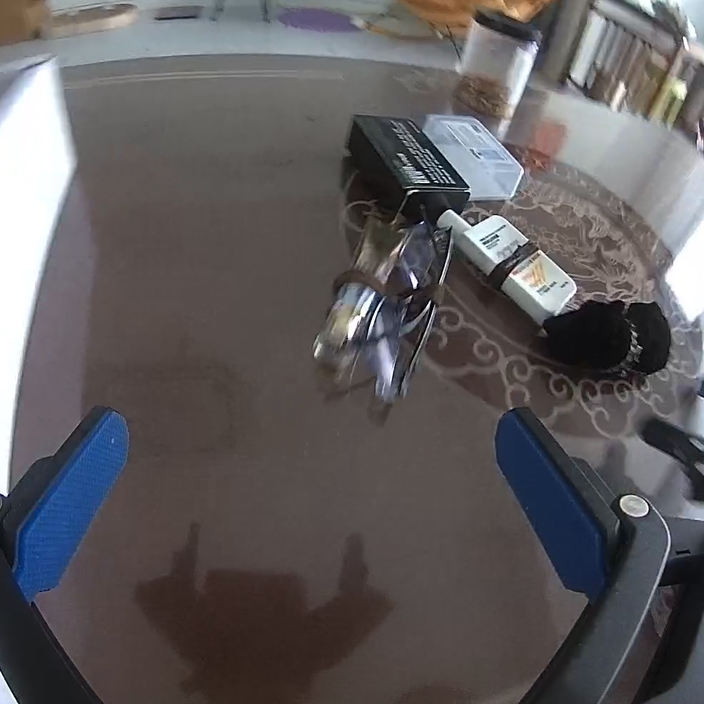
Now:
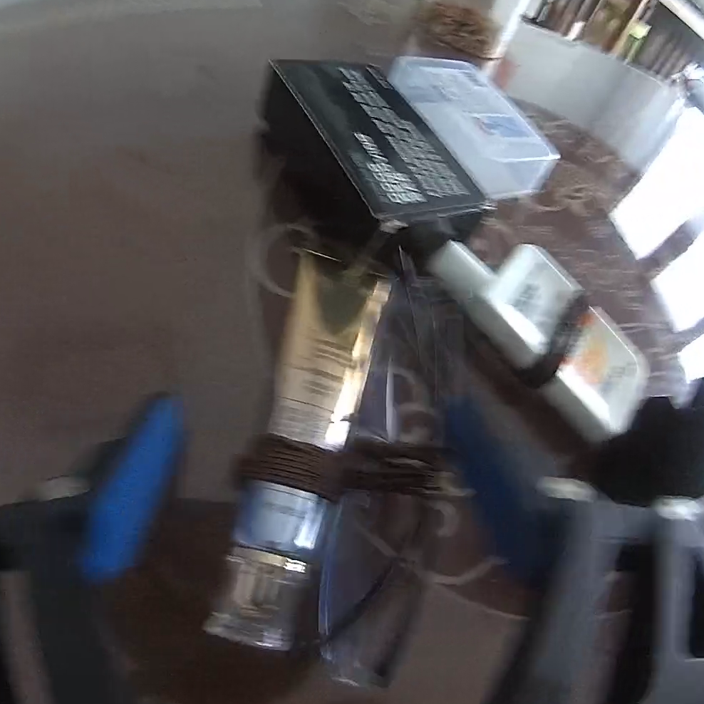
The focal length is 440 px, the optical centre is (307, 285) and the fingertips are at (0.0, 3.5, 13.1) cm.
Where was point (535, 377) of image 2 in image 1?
[496, 280]
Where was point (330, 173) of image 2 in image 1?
[382, 171]
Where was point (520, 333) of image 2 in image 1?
[486, 255]
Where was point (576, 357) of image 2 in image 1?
[522, 272]
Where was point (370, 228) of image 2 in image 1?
[402, 197]
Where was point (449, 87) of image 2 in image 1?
[459, 133]
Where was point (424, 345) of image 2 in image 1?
[432, 260]
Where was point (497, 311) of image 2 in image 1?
[472, 243]
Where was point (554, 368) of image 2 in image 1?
[506, 273]
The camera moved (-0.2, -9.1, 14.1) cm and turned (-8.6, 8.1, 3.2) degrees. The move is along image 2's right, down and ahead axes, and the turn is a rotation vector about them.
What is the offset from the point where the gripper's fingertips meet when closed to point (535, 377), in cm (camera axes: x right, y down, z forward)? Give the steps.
In image 1: (496, 280)
Lens distortion: too large to triangulate
Depth by eye ≈ 15.6 cm
Right of the camera ≈ 9.1 cm
Down from the camera ≈ 3.7 cm
From the fingertips = (right, down, depth) - fingertips = (9.1, 3.7, 15.6) - (0.0, 3.5, 13.1) = (9.1, 0.2, 2.5) cm
Would closing now pinch that exact spot? no
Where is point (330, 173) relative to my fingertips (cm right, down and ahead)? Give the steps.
In image 1: (382, 171)
Lens distortion: too large to triangulate
Depth by eye ≈ 17.1 cm
Right of the camera = (x - centre x) * depth / focal length = (330 - 307) * 17.1 / 440 = 0.9 cm
Down from the camera = (y - centre y) * depth / focal length = (173 - 285) * 17.1 / 440 = -4.4 cm
From the fingertips = (right, down, depth) - fingertips = (0.9, -4.4, 17.1) - (0.0, 3.5, 13.1) = (0.9, -7.9, 4.0) cm
Would closing now pinch that exact spot? no
